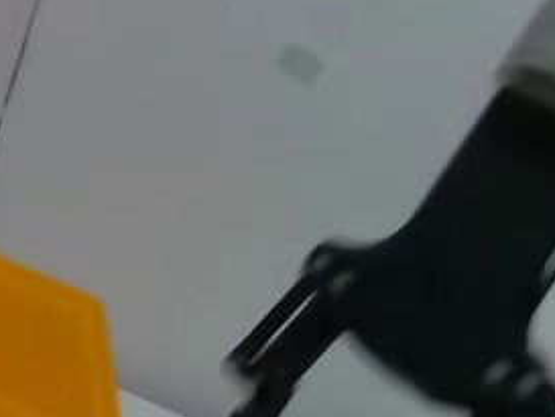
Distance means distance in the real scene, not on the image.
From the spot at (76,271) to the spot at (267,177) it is 6.4 in.
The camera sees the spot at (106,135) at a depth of 35.9 in.
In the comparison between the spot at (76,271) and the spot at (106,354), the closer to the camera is the spot at (106,354).
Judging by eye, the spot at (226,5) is 35.1 in from the camera.
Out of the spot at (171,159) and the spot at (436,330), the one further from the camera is the spot at (171,159).
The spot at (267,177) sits 35.3 in from the camera.
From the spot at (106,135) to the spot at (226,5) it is 5.1 in.
